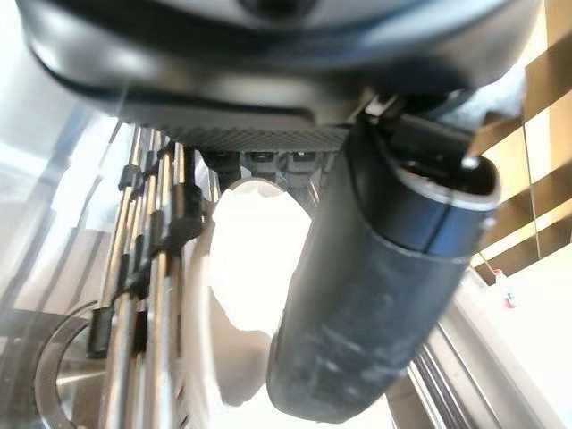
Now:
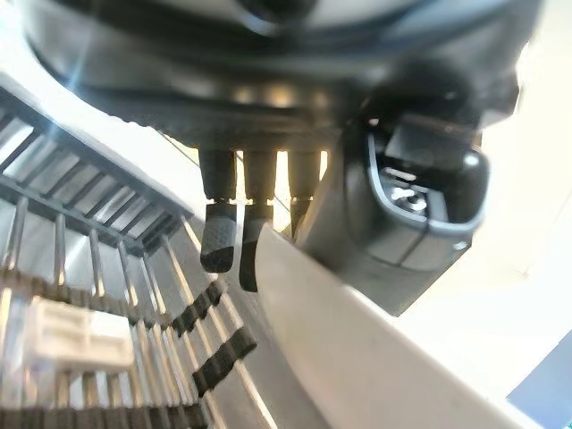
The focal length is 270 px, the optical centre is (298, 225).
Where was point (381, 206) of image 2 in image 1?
moved
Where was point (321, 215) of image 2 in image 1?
moved
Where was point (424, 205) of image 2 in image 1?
moved
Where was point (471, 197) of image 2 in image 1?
on the gripper
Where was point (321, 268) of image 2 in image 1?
moved
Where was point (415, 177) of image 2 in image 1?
moved
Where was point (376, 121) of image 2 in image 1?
on the gripper
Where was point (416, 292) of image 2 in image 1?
on the gripper
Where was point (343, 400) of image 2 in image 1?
out of view
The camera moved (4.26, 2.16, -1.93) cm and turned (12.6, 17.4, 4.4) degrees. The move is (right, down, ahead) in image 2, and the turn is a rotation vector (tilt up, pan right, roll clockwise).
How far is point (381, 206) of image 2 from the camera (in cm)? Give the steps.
In image 1: it moved, so can't triangulate
Depth by eye ≈ 5.1 cm
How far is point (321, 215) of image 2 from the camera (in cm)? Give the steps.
In image 1: it moved, so can't triangulate
Depth by eye ≈ 6.3 cm
